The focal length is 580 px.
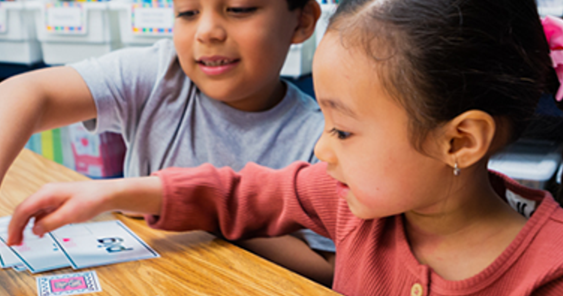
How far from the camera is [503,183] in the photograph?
71cm

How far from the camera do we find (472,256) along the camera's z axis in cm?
63

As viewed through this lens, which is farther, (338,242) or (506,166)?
(506,166)

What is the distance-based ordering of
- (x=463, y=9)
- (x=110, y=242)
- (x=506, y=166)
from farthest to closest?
(x=506, y=166) > (x=110, y=242) > (x=463, y=9)

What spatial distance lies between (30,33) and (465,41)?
1573mm

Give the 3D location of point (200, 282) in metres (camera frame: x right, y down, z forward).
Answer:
(-0.08, 0.14, 0.60)

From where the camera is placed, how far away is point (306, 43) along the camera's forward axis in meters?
1.42

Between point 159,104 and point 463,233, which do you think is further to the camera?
point 159,104

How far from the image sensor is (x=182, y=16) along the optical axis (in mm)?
965

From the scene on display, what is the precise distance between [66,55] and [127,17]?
279mm

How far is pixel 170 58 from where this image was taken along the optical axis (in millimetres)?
1066

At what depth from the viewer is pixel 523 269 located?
22.4 inches

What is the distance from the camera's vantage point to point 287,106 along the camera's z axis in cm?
107

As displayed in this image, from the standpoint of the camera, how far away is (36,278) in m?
0.60

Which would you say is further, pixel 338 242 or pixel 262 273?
pixel 338 242

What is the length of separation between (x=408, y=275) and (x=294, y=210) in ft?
0.64

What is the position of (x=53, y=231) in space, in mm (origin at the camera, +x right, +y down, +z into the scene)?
(-287, 105, 733)

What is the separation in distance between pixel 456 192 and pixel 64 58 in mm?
1429

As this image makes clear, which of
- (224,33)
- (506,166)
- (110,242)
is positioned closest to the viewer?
(110,242)

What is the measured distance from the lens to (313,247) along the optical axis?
0.92m

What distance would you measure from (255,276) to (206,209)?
7.3 inches

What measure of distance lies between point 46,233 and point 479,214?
0.52m

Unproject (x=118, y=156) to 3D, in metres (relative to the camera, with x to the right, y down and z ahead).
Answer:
(-0.52, 0.03, 1.84)
